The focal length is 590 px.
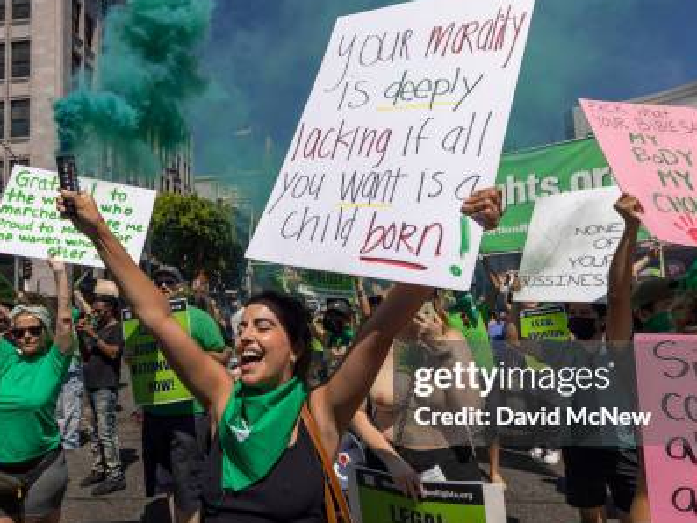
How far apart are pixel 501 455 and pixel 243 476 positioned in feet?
21.8

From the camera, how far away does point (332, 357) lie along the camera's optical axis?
6703 mm

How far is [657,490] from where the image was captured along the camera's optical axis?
1.57 meters

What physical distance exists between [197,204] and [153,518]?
1499 inches

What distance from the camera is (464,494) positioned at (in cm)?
223

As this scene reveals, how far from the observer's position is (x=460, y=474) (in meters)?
3.31

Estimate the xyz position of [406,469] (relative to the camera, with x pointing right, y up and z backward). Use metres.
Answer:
(0.22, -0.81, -2.32)

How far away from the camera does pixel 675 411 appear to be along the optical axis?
63.8 inches

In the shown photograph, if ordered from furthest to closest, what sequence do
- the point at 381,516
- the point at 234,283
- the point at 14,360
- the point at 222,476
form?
the point at 234,283 > the point at 14,360 > the point at 381,516 > the point at 222,476

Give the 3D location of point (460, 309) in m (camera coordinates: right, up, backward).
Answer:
(1.10, -0.48, -5.95)

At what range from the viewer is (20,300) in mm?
4689

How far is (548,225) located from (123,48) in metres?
31.2

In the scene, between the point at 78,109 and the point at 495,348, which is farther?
the point at 78,109

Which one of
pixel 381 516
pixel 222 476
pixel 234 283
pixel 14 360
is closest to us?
pixel 222 476

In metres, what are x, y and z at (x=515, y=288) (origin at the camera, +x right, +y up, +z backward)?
(1.54, -0.26, -5.67)

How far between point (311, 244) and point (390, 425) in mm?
1848

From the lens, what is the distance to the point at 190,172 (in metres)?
59.9

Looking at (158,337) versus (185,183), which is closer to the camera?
(158,337)

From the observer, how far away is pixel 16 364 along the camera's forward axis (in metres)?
3.54

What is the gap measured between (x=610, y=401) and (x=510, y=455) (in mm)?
6299

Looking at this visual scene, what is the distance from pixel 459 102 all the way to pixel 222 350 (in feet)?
10.9

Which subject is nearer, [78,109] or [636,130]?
[636,130]

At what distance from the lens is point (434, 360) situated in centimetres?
214
